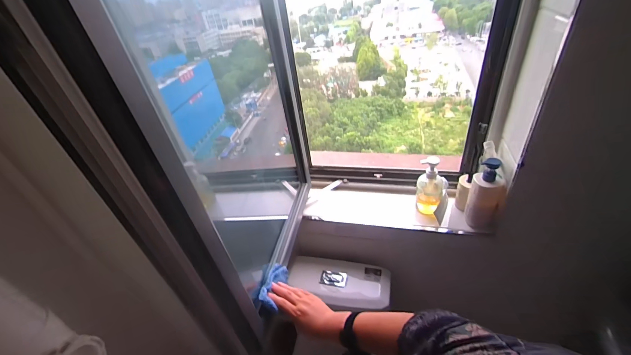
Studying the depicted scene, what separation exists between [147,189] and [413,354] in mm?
424

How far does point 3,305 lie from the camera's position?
19.88 inches

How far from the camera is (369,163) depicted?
1186 millimetres

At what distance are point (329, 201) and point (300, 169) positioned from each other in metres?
0.202

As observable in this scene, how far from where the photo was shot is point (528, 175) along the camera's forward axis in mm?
669

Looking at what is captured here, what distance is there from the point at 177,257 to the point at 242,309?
0.519 ft

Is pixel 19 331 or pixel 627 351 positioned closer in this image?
pixel 19 331

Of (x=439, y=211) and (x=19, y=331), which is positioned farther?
(x=439, y=211)

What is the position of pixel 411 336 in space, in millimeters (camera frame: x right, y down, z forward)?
(142, 234, 410)

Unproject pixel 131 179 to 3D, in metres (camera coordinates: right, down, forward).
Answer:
(-0.207, 0.003, 0.313)

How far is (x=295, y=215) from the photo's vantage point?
33.33 inches

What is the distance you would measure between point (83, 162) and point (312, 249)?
84.0cm

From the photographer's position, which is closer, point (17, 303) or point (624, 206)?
point (624, 206)

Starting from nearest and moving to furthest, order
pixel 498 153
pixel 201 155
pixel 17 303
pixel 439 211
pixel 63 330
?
pixel 17 303 < pixel 63 330 < pixel 498 153 < pixel 439 211 < pixel 201 155

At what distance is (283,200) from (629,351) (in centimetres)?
100.7

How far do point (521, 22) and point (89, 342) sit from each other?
1.201 meters

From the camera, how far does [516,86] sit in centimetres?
71.4

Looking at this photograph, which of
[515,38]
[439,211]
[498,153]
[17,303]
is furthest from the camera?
[439,211]

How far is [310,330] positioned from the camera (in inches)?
22.21

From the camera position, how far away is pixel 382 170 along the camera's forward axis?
1.028 m

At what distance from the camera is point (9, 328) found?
0.517 meters

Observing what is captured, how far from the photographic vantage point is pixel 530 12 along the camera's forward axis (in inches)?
24.21

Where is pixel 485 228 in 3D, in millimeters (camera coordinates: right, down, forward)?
(495, 150, 810)
